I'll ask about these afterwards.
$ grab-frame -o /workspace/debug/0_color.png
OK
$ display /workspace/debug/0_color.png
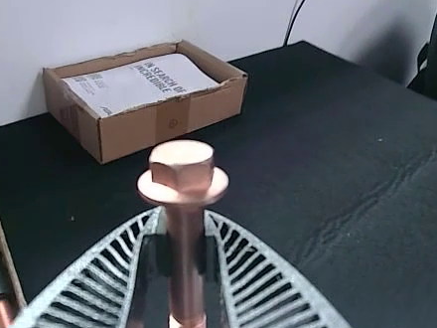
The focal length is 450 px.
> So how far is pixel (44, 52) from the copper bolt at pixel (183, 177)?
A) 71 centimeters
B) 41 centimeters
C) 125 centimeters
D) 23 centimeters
B
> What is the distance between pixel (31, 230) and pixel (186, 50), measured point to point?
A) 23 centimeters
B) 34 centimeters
B
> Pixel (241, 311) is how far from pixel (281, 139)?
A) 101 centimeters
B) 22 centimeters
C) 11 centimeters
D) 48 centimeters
D
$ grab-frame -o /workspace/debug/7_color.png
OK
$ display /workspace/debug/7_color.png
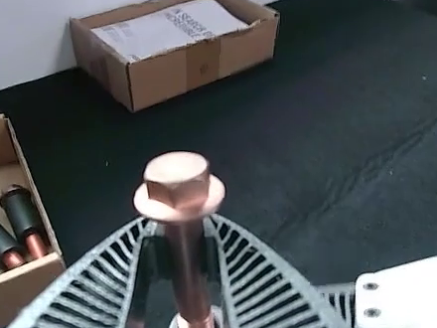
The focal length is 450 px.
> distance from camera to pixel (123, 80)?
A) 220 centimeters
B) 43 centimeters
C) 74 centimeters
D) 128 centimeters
B
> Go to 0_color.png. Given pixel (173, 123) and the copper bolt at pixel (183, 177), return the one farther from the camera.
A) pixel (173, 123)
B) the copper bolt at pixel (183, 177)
A
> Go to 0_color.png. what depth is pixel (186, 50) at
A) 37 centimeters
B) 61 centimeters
B
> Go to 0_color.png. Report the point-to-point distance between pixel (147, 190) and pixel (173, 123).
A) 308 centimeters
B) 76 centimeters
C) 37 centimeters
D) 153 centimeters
C
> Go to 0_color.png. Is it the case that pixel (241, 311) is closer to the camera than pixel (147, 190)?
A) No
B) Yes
B
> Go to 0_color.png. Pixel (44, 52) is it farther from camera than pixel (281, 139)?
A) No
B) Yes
A
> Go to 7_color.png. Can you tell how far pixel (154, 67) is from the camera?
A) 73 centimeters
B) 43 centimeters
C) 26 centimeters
B
